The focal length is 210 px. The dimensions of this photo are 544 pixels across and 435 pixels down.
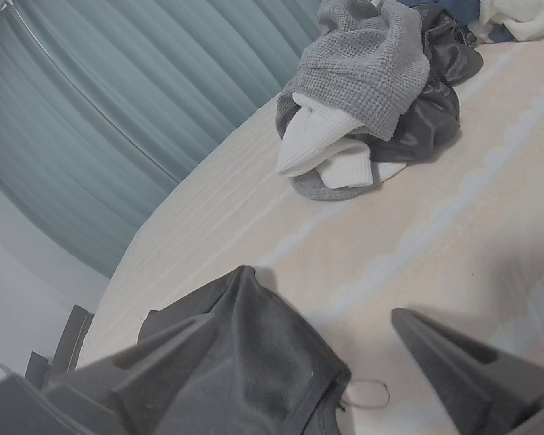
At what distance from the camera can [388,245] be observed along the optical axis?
12.2 centimetres

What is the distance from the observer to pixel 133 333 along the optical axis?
33.1cm

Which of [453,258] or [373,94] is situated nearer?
[453,258]

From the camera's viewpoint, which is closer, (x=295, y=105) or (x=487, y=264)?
(x=487, y=264)

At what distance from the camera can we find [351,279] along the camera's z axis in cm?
12.7

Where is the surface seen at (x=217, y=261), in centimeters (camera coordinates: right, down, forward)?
(-6.9, 5.6, 26.3)

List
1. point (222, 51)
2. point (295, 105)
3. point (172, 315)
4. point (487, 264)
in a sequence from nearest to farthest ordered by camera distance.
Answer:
point (487, 264) → point (172, 315) → point (295, 105) → point (222, 51)

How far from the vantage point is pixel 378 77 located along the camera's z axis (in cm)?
10.3

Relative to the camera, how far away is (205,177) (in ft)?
2.225

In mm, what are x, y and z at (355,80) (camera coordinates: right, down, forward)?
(51, -87, 109)

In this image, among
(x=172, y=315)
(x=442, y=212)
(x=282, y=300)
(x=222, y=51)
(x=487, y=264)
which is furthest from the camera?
(x=222, y=51)

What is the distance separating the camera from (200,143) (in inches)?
52.41

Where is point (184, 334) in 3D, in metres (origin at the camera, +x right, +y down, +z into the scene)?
(-0.036, 0.046, 0.075)

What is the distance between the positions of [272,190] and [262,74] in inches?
46.98

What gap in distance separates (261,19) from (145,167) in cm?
123.7

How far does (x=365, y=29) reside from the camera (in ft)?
0.366

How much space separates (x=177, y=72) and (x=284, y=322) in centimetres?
144.7

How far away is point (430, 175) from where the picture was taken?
0.413ft

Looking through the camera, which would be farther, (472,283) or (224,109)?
(224,109)

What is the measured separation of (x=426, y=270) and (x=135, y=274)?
2.356 ft

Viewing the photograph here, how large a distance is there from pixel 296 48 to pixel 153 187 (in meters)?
1.379

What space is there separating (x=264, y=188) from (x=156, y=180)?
1.453m

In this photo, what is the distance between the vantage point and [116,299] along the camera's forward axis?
0.606 meters
